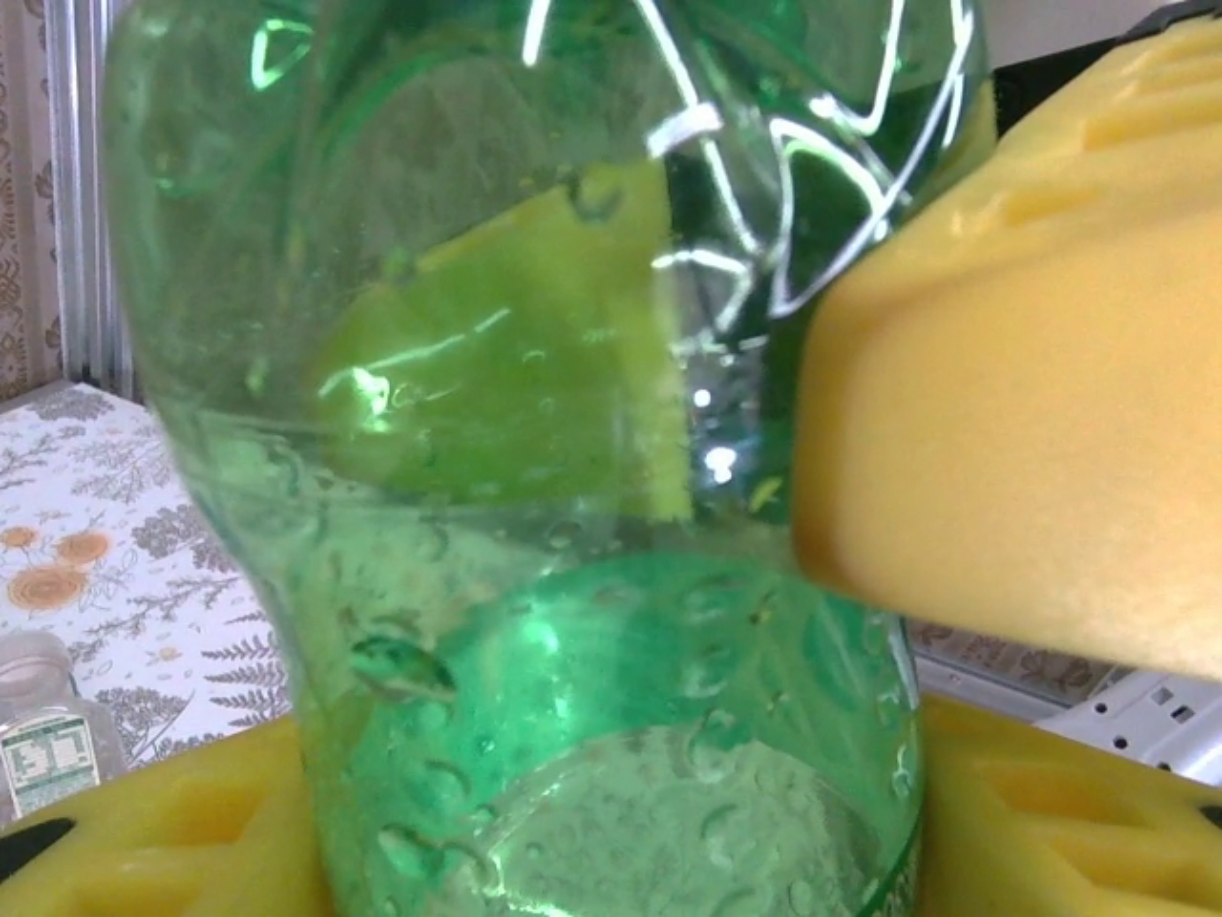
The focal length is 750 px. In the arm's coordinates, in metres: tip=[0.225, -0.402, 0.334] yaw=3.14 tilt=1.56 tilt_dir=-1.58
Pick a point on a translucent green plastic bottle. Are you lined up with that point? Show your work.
Translucent green plastic bottle: at (573, 574)
Spot straight below the gripper: below the picture
Gap right in the picture ≈ -0.016 m
Gap up in the picture ≈ -0.024 m, after correcting for the viewing angle (in raw pixels, the point is above the landing spot)
Picture right, in the arm's axes = (cos(yaw), sin(yaw)) = (cos(3.14), sin(3.14)) = (-1.000, 0.002)
Picture up, in the arm's axes = (-sin(yaw), cos(yaw)) = (-0.002, -1.000)
Move = gap right · picture right + gap up · picture up = -0.016 · (-1.000, 0.002) + (-0.024) · (-0.002, -1.000) = (0.016, 0.024) m
Goal = tip + move = (0.225, -0.402) + (0.016, 0.024) = (0.241, -0.378) m
Distance to move = √(0.016² + 0.024²) = 0.029 m
Lined up (within 0.02 m)? 0.029 ≥ 0.02, so no
